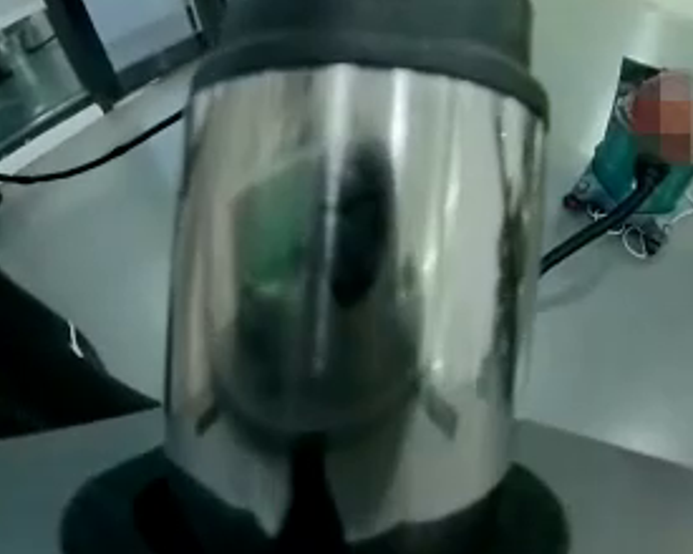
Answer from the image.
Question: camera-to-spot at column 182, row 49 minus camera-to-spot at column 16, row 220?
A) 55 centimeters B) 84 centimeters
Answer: A)

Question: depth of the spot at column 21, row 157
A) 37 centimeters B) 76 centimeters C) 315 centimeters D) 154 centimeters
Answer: D)

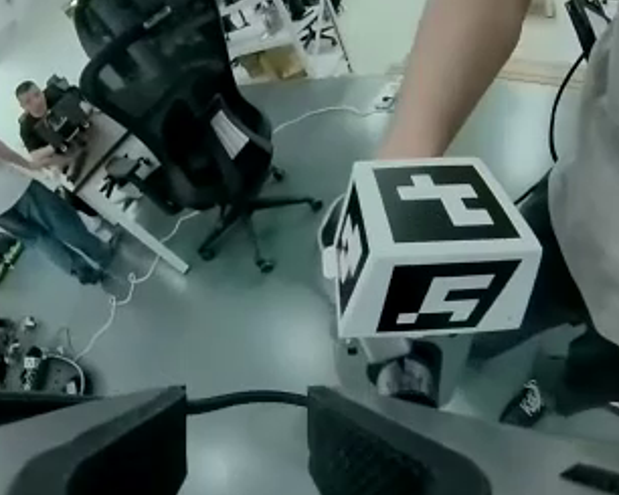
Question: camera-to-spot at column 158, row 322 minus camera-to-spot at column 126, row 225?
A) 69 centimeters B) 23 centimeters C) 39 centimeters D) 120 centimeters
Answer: B)

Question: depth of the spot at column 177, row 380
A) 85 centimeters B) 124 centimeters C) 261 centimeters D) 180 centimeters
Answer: B)

